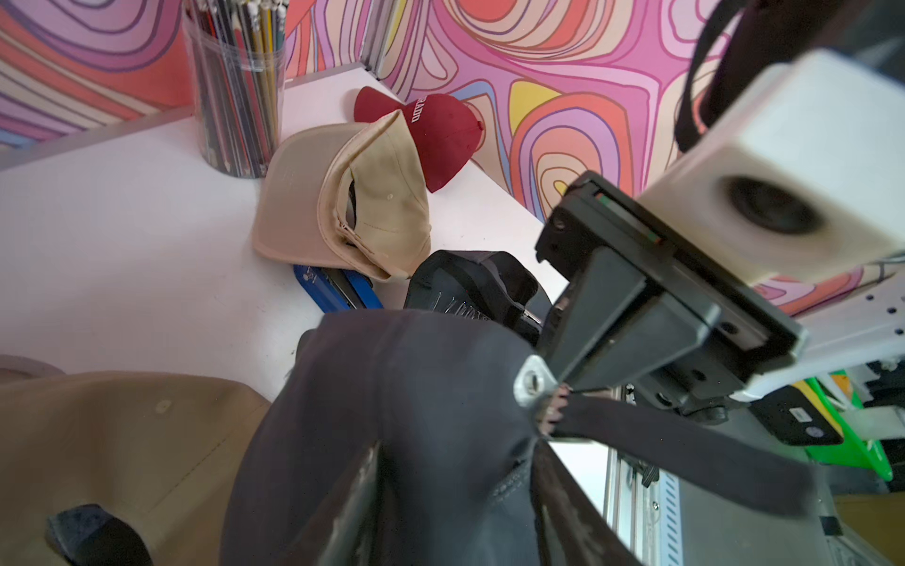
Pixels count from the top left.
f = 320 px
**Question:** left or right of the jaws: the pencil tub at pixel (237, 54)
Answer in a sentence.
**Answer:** The pencil tub at pixel (237, 54) is positioned to the gripper's left.

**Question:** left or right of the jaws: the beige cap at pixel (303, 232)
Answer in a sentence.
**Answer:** The beige cap at pixel (303, 232) is positioned to the gripper's left.

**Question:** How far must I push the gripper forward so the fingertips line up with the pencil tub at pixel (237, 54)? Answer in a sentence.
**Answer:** To be level with the pencil tub at pixel (237, 54), the gripper must still advance 284 mm.

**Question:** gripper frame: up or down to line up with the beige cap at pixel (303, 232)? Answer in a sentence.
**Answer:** For pointing at the beige cap at pixel (303, 232), the required vertical shift in the tool frame is down.

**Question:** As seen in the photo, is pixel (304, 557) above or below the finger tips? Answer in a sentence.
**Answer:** Pixel (304, 557) appears below the finger tips in the photo.

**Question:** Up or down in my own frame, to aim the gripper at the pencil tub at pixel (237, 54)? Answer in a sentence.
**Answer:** In the gripper's frame, the vertical direction toward the pencil tub at pixel (237, 54) is up.

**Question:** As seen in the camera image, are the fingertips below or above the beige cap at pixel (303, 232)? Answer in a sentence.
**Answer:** In the camera image, the fingertips are below the beige cap at pixel (303, 232).

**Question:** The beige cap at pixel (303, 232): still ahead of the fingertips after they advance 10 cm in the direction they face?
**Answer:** yes

